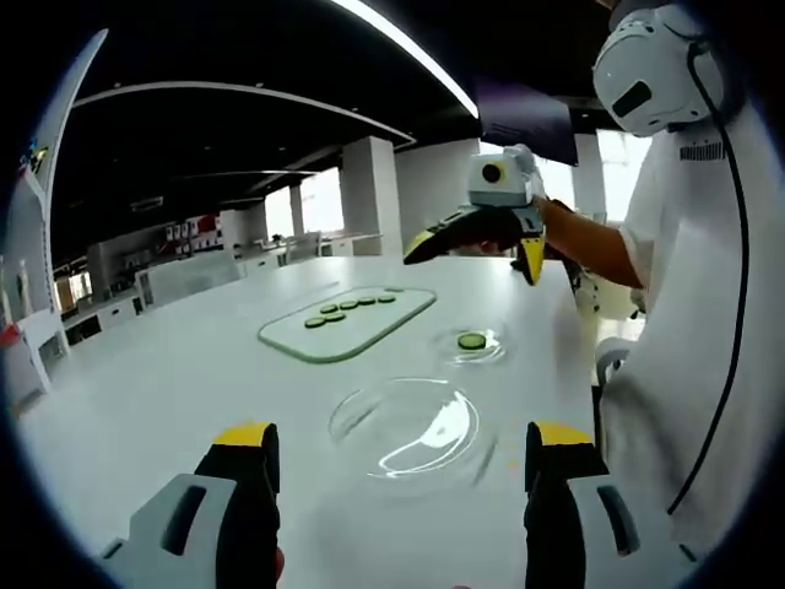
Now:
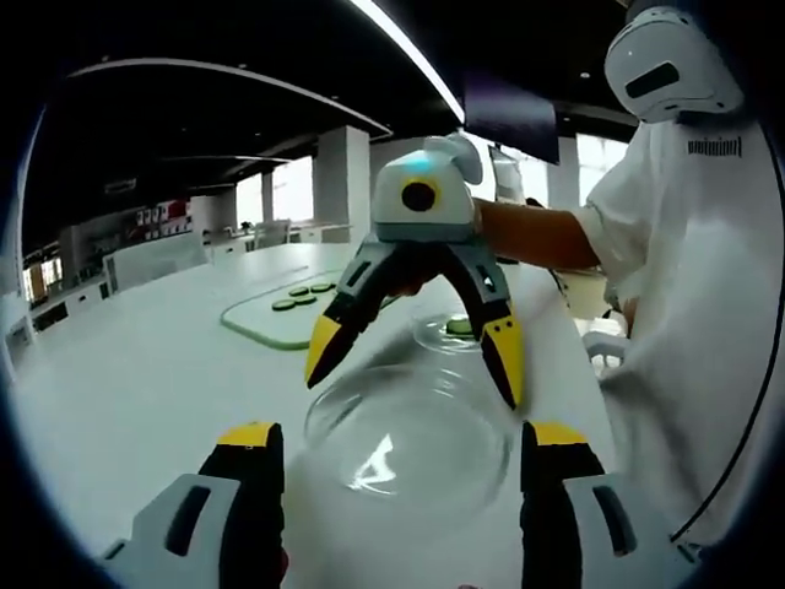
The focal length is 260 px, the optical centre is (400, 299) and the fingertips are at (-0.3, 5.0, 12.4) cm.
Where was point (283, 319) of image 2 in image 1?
[316, 335]
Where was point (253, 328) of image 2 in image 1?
[288, 343]
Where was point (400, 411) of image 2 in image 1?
[411, 417]
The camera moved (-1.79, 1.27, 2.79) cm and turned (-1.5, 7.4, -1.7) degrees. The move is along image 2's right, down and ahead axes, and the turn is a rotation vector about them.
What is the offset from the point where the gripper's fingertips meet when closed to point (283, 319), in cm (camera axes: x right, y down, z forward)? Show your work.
Same point in image 1: (316, 335)
Lens distortion: small
Corrected for the turn = (316, 335) rotated by (1.5, -7.4, 1.7) degrees = (276, 327)
Shift in y = 327 − 319 = 8 px, too small to triangulate
Estimated depth ≈ 28.9 cm
Right of the camera ≈ -14.0 cm
Down from the camera ≈ 2.4 cm
From the fingertips = (right, down, depth) − fingertips = (-14.0, 2.4, 28.9) − (-0.3, 5.0, 12.4) = (-13.7, -2.6, 16.5) cm
Between the fingers? no
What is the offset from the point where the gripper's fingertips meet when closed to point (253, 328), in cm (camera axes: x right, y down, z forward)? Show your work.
Same point in image 1: (288, 343)
Lens distortion: too large to triangulate
Estimated depth ≈ 26.4 cm
Right of the camera ≈ -17.0 cm
Down from the camera ≈ 3.3 cm
From the fingertips = (right, down, depth) − fingertips = (-17.0, 3.3, 26.4) − (-0.3, 5.0, 12.4) = (-16.7, -1.7, 14.0) cm
Between the fingers? no
